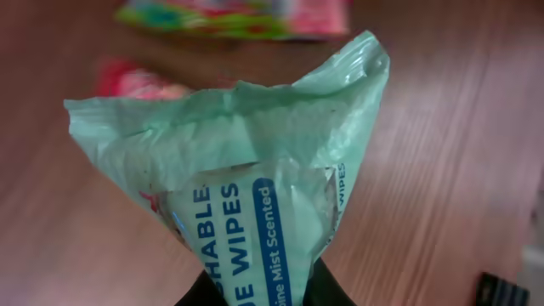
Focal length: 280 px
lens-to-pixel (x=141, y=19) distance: 24cm.
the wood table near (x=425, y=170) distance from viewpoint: 33cm.
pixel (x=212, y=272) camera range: 6cm.
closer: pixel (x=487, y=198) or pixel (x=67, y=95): Pixel (x=67, y=95).
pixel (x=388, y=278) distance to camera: 30cm.
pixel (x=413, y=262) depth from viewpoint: 32cm.
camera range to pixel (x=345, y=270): 29cm.
